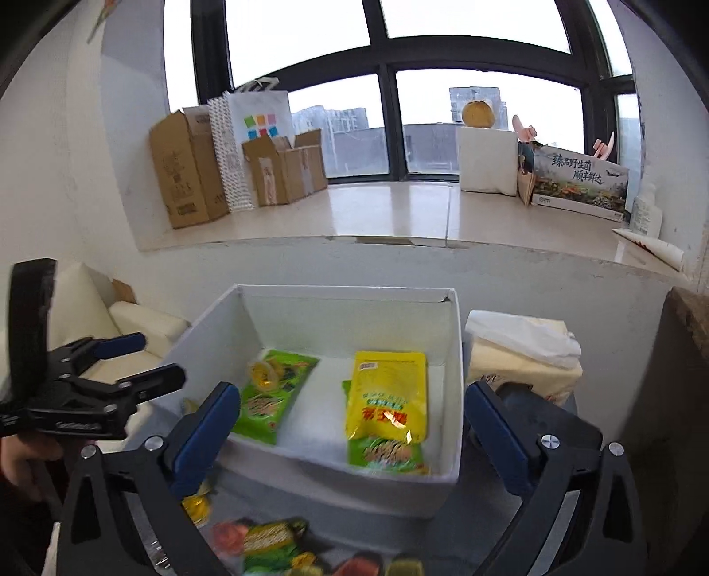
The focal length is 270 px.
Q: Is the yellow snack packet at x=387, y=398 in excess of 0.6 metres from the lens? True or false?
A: False
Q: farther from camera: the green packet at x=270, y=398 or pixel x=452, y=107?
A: pixel x=452, y=107
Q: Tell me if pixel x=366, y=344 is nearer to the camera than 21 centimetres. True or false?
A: False
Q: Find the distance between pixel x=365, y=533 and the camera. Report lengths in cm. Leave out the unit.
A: 18.2
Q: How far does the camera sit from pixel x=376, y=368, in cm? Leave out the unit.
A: 31.7
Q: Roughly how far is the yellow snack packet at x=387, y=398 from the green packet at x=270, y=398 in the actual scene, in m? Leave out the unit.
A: 0.141
